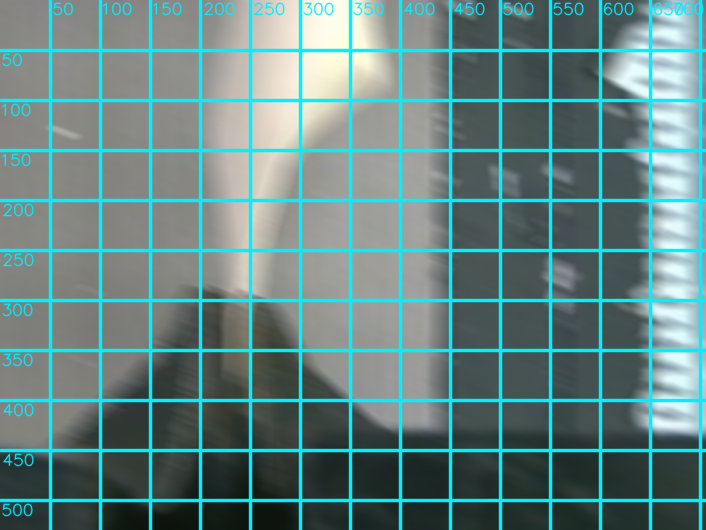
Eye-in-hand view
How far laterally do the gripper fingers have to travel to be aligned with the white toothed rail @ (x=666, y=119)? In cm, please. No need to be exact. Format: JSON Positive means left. {"left_cm": -22}
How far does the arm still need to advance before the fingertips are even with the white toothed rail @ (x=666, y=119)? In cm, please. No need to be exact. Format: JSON {"result_cm": 22}
